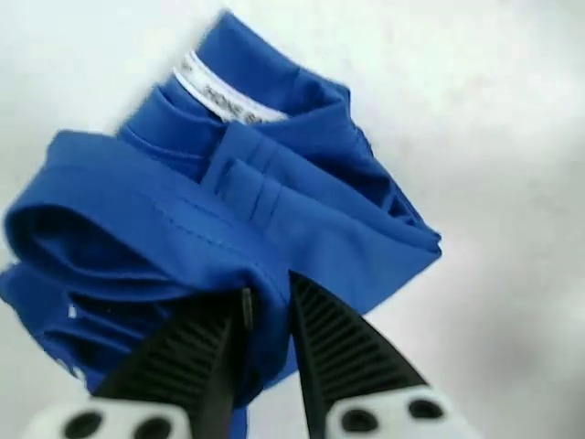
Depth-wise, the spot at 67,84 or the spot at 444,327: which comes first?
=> spot at 67,84
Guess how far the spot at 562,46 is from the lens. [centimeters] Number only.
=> 15.8
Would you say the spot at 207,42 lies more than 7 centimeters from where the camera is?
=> Yes
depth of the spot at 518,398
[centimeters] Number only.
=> 21.0
